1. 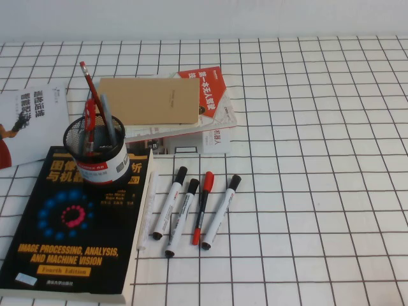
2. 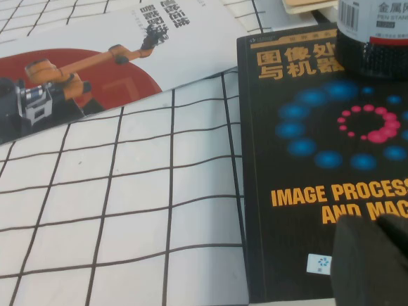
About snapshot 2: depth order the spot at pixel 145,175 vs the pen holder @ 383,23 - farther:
The spot at pixel 145,175.
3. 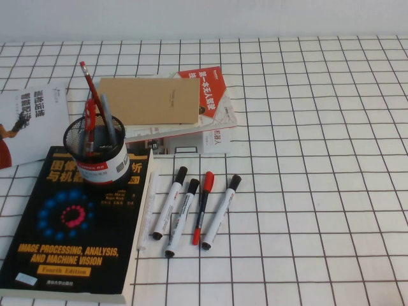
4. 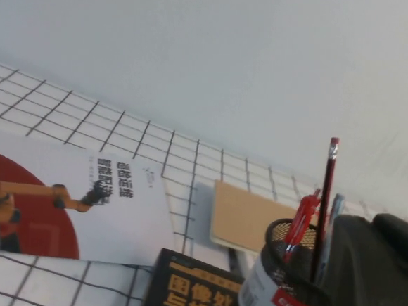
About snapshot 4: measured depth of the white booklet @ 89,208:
51 centimetres.
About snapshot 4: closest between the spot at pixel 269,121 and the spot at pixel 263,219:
The spot at pixel 263,219.
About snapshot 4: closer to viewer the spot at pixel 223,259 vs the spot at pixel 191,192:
The spot at pixel 223,259.
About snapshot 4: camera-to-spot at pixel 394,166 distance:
81 centimetres.
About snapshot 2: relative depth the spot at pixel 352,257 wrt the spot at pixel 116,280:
-17 centimetres.
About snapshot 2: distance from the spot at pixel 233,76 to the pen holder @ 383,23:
15 centimetres.
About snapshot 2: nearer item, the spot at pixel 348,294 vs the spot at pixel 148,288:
The spot at pixel 348,294.
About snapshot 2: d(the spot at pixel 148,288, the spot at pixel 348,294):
18 centimetres.
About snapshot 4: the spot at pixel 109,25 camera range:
73 centimetres.
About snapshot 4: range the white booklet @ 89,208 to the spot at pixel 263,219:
24 centimetres.
